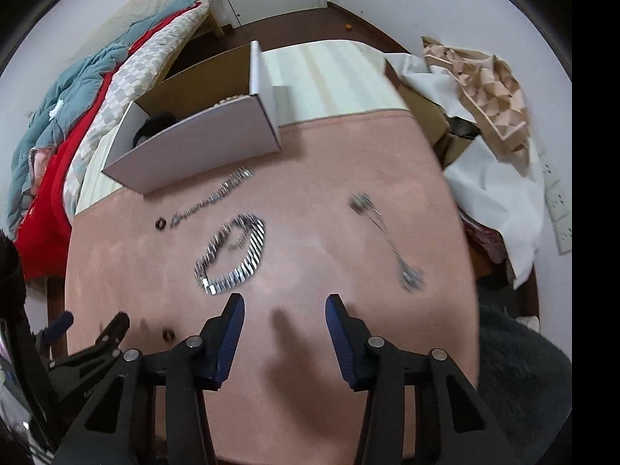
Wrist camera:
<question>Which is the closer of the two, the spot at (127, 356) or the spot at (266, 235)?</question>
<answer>the spot at (127, 356)</answer>
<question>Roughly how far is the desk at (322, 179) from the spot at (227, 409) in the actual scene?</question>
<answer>roughly 21.3 cm</answer>
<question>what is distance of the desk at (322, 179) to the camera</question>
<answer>roughly 17.7 cm</answer>
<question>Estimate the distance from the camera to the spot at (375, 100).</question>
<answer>roughly 18.7 cm</answer>
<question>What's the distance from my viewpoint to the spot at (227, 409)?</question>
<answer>roughly 14.4 cm</answer>
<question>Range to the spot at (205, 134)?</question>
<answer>roughly 15.8 cm</answer>
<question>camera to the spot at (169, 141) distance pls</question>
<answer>roughly 15.5 cm</answer>
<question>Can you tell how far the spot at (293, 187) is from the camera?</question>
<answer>roughly 18.1 cm</answer>
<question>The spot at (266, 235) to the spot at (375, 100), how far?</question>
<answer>roughly 18.7 cm</answer>
